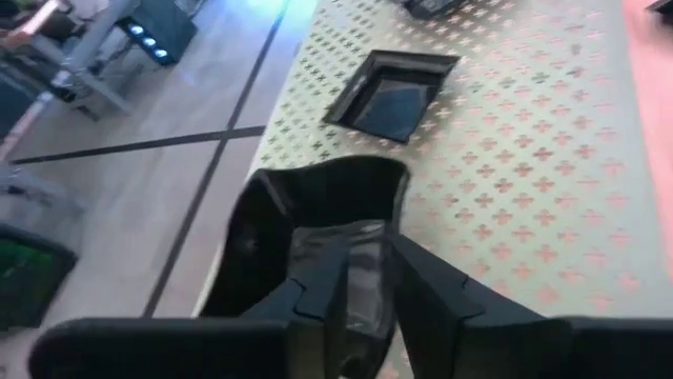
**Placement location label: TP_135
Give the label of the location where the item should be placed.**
TP_135

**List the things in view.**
Gripper, black container, square black dish, cross-patterned surface, tiled floor

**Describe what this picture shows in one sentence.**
A black gripper is over a black container on a pale surface patterned with small crosses, with a square black dish further back and a tiled floor to the left.

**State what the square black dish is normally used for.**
Holding or serving food

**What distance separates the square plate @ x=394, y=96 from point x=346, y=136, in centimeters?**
~3.8 cm.

